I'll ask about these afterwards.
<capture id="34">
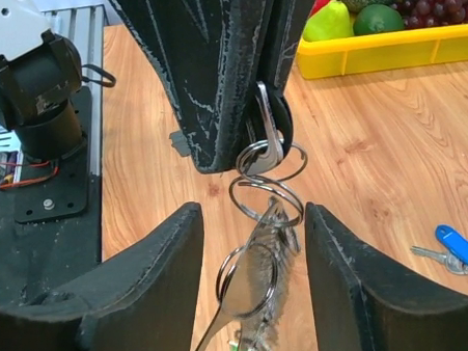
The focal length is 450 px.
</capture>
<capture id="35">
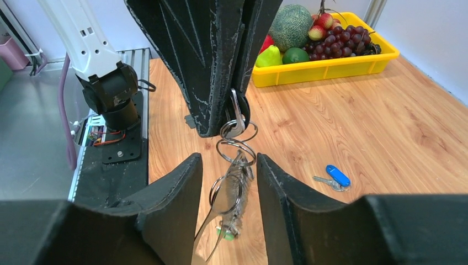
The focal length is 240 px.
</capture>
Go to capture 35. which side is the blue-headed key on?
right
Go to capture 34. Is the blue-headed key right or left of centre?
right
